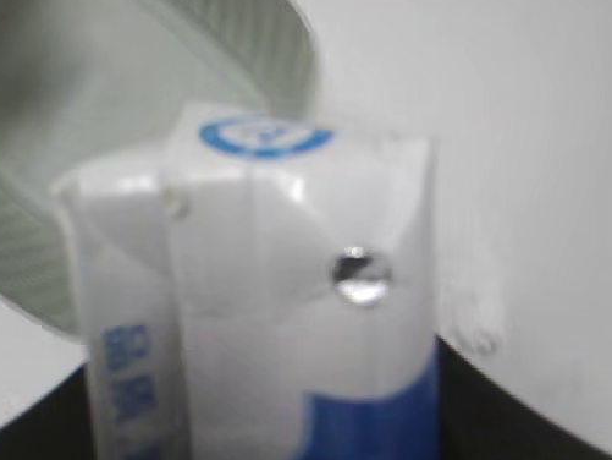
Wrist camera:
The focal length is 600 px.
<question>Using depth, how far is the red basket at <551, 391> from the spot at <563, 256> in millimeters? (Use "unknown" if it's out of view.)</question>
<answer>unknown</answer>
